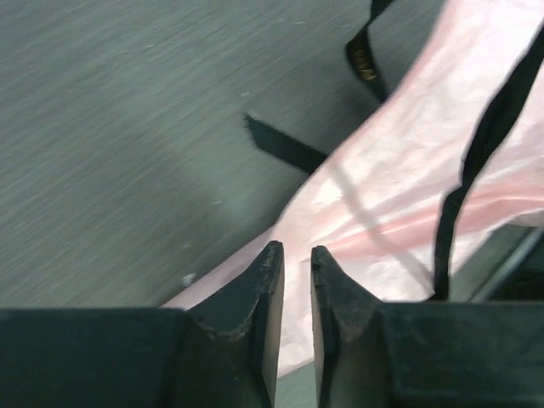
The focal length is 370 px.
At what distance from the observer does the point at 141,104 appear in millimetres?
319

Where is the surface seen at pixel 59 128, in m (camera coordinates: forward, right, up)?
(0.304, -0.168, 0.060)

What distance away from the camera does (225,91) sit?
13.14 inches

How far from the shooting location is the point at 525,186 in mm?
263

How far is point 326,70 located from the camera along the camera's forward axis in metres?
0.35

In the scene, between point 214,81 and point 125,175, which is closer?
point 125,175

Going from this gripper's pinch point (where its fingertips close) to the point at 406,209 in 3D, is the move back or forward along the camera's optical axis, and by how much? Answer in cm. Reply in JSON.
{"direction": "forward", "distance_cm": 10.5}

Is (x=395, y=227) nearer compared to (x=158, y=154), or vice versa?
(x=395, y=227)

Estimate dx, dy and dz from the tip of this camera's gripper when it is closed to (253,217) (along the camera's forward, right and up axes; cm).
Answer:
(17.4, -2.5, 0.7)

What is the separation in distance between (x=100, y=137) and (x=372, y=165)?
21.9 centimetres

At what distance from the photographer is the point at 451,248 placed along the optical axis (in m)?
0.26

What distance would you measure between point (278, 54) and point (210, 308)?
1.027ft

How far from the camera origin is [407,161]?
9.61 inches

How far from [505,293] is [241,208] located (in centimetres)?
27.7

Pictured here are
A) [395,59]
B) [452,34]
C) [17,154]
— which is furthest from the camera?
[395,59]

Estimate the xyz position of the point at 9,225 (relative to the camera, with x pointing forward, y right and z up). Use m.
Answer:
(0.289, -0.196, -0.016)

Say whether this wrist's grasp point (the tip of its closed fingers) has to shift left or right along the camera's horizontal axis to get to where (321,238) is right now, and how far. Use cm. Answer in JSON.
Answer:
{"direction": "right", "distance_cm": 2.4}

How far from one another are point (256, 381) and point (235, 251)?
24.8 cm

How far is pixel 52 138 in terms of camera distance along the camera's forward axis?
0.30 metres

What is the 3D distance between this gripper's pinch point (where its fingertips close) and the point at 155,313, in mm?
116

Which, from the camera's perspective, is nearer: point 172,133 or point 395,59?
point 172,133

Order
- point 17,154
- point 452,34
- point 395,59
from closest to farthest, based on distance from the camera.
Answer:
point 452,34 → point 17,154 → point 395,59

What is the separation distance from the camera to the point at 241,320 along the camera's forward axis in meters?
0.07

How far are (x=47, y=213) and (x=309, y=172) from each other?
0.21 m

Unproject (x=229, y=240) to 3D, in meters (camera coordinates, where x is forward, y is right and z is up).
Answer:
(0.317, -0.035, -0.031)

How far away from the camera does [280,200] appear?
12.96 inches

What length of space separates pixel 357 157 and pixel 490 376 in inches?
8.49
